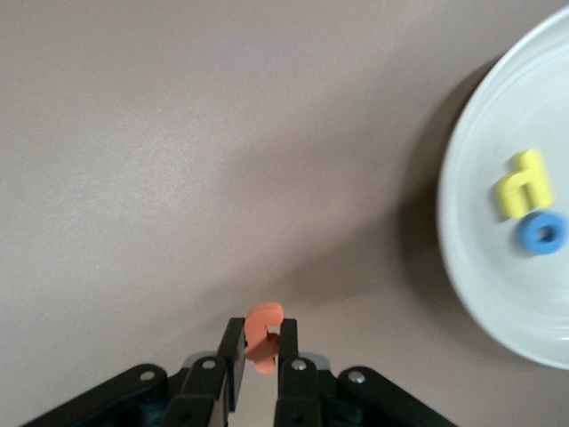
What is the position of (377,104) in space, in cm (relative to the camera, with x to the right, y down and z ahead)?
(5.0, -6.1, 19.0)

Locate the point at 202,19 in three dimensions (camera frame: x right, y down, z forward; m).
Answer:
(-0.045, -0.103, 0.180)

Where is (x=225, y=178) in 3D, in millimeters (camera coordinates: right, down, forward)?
(-35, -21, 195)

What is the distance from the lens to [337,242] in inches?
7.99

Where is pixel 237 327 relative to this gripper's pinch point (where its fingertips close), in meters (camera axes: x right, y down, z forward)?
(-0.010, -0.011, -0.016)

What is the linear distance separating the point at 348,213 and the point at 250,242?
0.059 m

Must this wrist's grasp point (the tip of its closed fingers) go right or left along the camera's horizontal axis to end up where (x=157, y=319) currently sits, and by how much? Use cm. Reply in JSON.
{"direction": "left", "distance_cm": 6.8}

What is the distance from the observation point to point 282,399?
0.095 m

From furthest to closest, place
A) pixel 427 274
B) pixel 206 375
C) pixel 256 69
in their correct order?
pixel 427 274, pixel 256 69, pixel 206 375

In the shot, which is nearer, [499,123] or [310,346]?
[499,123]

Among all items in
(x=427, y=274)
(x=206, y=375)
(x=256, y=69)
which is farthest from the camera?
(x=427, y=274)

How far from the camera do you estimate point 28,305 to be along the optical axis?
20.4cm

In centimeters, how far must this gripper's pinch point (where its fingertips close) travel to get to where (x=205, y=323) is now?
6.0

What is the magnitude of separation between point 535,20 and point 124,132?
23.2 cm

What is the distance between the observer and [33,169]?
19.1 centimetres

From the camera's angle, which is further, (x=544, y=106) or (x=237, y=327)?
(x=544, y=106)

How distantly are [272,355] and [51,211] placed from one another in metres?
0.151

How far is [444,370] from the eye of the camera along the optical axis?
22.0 cm

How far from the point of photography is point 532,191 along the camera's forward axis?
189mm

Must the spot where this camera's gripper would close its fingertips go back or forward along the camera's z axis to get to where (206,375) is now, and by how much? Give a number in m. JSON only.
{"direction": "back", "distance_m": 0.052}

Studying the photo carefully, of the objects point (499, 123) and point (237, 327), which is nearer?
point (237, 327)

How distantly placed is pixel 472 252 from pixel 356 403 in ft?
0.441

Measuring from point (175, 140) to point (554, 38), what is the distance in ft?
0.668

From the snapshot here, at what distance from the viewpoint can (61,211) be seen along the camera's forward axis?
0.195 m

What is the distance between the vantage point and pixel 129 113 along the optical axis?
0.187 m

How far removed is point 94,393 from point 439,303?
18.7 cm

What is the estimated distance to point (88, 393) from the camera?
0.103 m
